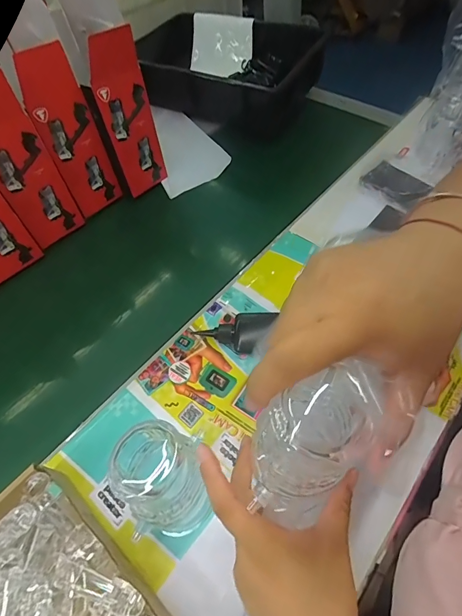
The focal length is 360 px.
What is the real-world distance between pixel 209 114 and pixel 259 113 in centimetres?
11.7

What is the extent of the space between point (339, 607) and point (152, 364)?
0.324m

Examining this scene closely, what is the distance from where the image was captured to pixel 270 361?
0.166 metres

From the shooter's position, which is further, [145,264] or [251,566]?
[145,264]

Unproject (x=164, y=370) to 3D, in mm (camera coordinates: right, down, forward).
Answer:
(-86, 80, 481)

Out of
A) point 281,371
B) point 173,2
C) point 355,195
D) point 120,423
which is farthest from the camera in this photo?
point 173,2

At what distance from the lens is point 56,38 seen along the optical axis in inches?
18.91

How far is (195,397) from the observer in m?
0.462

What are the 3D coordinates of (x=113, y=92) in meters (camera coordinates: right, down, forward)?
(-0.175, -0.323, 0.537)

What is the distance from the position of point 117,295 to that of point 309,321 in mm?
696

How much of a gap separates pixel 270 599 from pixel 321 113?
3.376 feet

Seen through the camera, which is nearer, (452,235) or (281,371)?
(281,371)

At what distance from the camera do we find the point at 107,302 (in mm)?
802

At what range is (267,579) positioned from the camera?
0.773ft

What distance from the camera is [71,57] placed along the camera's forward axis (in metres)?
0.613

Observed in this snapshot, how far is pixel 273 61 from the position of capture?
73.4 centimetres

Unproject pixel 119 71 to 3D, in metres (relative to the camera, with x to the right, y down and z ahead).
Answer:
(-0.162, -0.344, 0.519)

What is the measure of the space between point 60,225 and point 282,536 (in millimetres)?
570

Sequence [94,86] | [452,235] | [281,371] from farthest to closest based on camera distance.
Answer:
[94,86] > [452,235] > [281,371]

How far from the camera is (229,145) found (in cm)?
68.7

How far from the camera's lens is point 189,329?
0.511m

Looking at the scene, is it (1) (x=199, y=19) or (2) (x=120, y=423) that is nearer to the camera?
(2) (x=120, y=423)

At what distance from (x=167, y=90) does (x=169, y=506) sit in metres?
0.773
